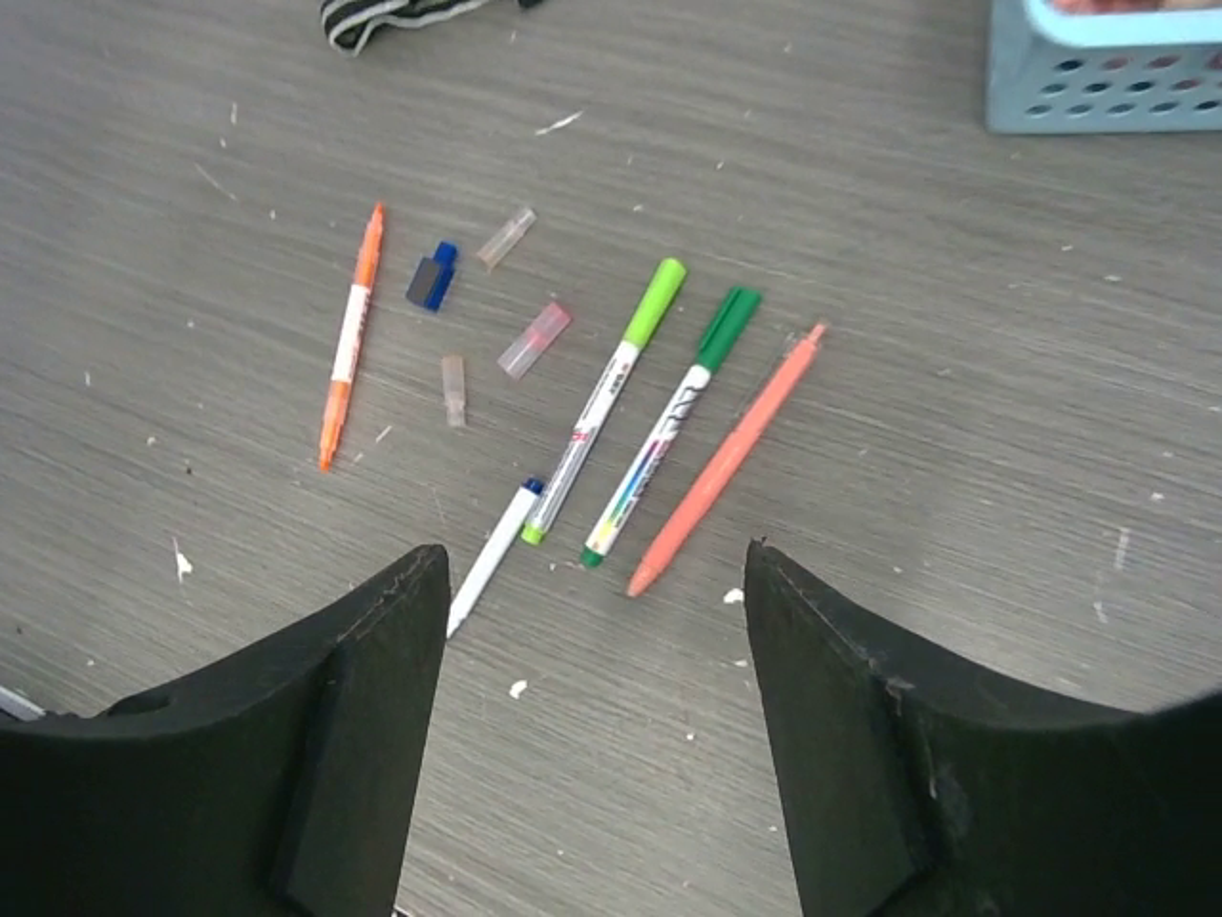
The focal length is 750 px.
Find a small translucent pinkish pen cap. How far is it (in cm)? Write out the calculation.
Pixel: (554, 319)
Endpoints: (507, 371), (562, 310)
Size in pixels = √((562 - 507)² + (371 - 310)²) = 82 px
Actual size ≈ 3.8 cm
Distance = focal length · actual size / size in pixels = 750 · 3.8 / 82 = 34.8 cm
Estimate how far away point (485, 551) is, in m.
0.34
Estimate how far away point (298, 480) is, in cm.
37.4
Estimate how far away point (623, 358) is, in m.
0.33
